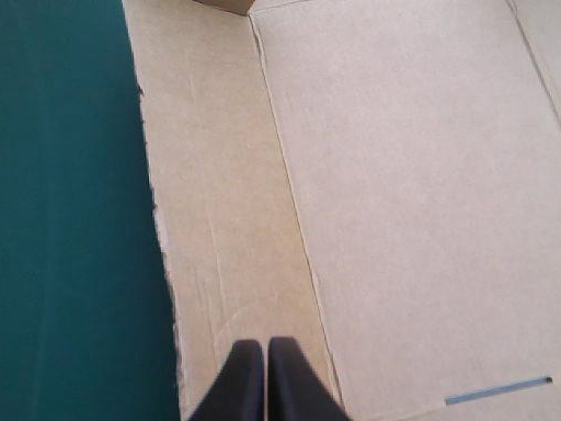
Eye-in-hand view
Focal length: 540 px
Q1. Along the tool's pointing axis, how far past the tip is the box near (419, 197)? A rough figure will do.
A1. 9 inches.

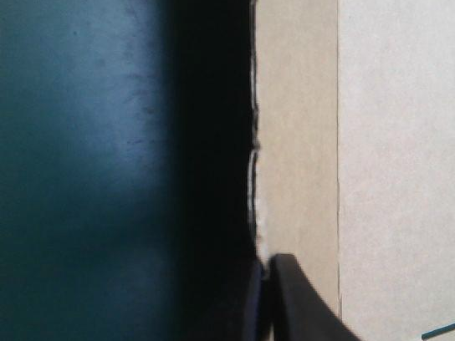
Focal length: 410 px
Q2. Along the tool's pointing axis, how far past the tip is the box near (418, 164)? A rough figure will do.
A2. 5 inches.

